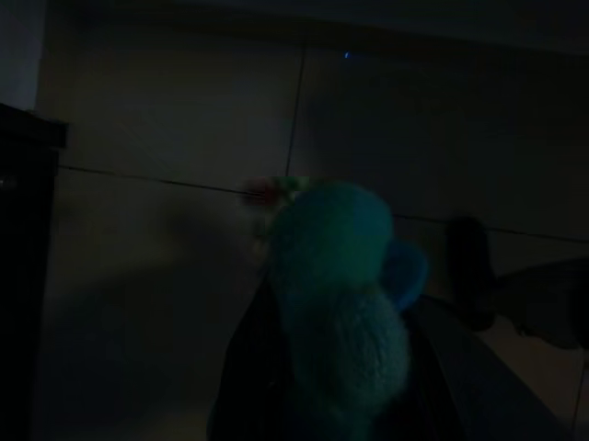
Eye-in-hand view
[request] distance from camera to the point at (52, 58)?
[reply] 0.569 metres
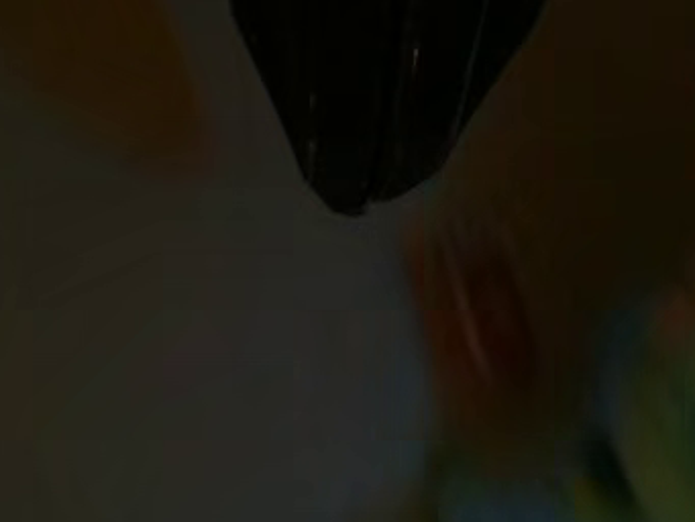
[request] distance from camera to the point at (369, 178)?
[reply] 0.097 metres
